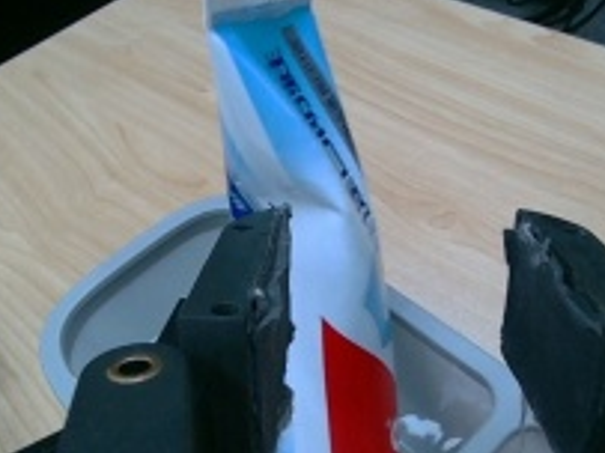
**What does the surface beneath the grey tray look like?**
It is a light surface with a wood-grain look.

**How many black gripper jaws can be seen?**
Two black gripper jaws can be seen.

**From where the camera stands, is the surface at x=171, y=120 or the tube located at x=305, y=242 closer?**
tube located at x=305, y=242

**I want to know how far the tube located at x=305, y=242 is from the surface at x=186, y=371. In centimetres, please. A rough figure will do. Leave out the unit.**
7

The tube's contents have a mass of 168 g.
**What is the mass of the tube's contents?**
168 g

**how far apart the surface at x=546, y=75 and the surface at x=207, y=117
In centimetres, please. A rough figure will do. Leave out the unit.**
21

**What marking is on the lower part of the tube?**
There is a solid red patch on the lower part of the tube.

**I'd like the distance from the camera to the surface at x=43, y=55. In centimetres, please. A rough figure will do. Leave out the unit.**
52

